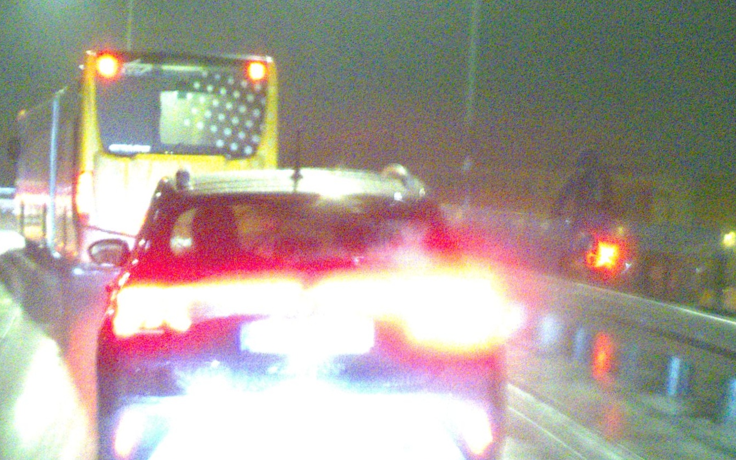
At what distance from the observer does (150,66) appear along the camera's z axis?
2289 centimetres

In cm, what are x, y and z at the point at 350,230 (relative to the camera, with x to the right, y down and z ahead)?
(-7, 0, 712)

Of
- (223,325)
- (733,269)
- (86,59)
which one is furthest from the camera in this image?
(86,59)

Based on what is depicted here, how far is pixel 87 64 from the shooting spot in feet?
74.9

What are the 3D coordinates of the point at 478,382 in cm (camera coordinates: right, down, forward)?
(42, 57, 715)

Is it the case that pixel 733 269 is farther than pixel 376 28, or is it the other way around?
pixel 733 269

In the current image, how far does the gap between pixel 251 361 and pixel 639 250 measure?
1403 centimetres

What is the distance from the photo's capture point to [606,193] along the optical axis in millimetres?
20803

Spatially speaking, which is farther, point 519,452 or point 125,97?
point 125,97

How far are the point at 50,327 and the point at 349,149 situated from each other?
4.27 feet

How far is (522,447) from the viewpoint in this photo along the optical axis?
23.4 feet

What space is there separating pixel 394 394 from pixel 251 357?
555 millimetres

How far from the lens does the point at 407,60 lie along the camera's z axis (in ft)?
23.1

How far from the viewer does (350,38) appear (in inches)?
276

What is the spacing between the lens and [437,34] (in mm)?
7201

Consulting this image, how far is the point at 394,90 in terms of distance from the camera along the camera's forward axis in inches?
281

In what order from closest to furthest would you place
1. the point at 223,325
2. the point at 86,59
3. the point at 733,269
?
the point at 223,325, the point at 733,269, the point at 86,59

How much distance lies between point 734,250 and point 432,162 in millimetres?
13312

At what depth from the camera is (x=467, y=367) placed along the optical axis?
7178 millimetres

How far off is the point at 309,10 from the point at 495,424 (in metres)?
1.69

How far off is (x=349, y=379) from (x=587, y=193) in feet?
47.1

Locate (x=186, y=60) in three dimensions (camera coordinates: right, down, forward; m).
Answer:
(-2.22, -2.05, 22.95)

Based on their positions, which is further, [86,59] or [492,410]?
[86,59]
